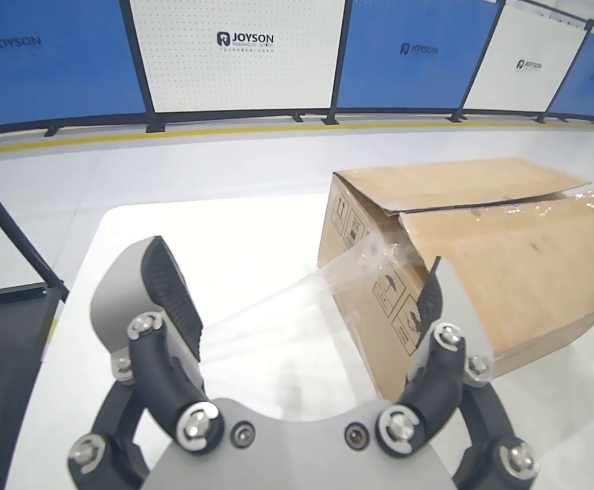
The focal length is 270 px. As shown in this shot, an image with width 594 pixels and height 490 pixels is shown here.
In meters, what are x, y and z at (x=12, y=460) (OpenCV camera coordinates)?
(-0.264, 0.199, 0.225)

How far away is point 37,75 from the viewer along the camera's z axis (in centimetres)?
157.2

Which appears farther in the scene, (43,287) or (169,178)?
(169,178)

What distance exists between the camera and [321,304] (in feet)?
1.234

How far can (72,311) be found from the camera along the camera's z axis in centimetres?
33.9

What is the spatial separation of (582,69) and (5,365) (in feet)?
15.704

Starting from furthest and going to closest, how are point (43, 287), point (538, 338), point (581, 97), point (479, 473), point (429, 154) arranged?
1. point (581, 97)
2. point (429, 154)
3. point (43, 287)
4. point (538, 338)
5. point (479, 473)

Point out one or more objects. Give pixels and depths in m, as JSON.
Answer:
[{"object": "box", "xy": [503, 263], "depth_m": 0.223}]

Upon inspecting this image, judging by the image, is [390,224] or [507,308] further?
[390,224]

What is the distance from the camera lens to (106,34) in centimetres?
155.7

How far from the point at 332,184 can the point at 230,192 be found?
1.372m

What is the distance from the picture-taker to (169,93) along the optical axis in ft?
6.554

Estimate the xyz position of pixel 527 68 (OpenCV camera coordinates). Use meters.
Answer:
(2.346, -1.807, 2.561)

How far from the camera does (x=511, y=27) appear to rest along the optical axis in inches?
88.70

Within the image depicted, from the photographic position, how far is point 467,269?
21.3cm

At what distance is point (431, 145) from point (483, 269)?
253.2 centimetres

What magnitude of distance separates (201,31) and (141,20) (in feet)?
1.213

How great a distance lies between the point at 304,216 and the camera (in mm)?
518
